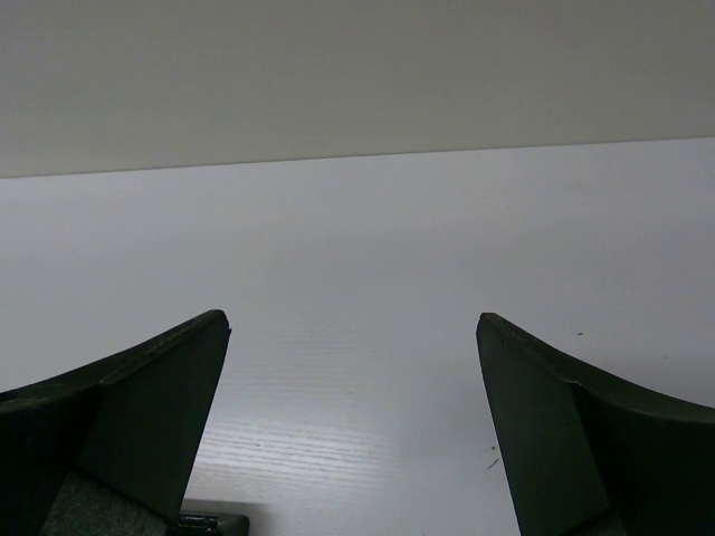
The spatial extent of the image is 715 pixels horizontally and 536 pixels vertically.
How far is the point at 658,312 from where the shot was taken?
14.26 inches

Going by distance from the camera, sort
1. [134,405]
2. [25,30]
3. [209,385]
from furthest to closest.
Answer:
[25,30]
[209,385]
[134,405]

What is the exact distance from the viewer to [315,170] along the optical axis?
0.46m

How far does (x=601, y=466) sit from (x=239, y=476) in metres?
0.37

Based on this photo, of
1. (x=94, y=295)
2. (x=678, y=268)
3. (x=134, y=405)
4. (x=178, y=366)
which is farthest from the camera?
(x=94, y=295)

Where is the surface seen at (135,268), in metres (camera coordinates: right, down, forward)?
(-0.244, 0.004, 0.459)

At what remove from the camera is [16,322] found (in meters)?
0.46

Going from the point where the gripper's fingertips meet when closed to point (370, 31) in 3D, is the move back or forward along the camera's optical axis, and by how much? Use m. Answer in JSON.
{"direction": "forward", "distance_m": 0.159}

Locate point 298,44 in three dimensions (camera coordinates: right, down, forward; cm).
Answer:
(-5.1, -16.3, 32.1)

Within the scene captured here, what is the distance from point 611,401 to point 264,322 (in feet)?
1.22

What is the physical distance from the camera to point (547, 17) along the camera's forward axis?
0.29m

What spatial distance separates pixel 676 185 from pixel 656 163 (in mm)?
27

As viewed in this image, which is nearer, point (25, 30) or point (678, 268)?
point (25, 30)

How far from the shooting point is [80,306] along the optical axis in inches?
17.90

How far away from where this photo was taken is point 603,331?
0.36m

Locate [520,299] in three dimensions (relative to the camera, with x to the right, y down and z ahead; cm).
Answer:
(13.4, 3.1, 38.5)

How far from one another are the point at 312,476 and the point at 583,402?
0.34 m

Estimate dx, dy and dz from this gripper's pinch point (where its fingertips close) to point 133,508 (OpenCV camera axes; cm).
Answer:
(-4.4, 3.2, -5.8)

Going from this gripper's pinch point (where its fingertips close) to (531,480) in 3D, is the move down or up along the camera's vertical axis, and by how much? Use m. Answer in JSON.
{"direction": "down", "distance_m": 0.031}

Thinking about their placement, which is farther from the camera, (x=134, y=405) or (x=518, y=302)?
(x=518, y=302)

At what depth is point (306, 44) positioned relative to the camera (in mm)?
321

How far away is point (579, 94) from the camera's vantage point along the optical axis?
0.36 m

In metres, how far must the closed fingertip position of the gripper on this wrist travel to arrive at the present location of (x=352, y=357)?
0.25

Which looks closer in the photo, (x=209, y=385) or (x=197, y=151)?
(x=209, y=385)

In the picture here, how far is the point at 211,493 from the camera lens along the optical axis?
0.37 metres

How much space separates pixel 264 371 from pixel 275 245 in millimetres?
124

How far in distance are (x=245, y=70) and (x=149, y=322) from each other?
0.852 feet
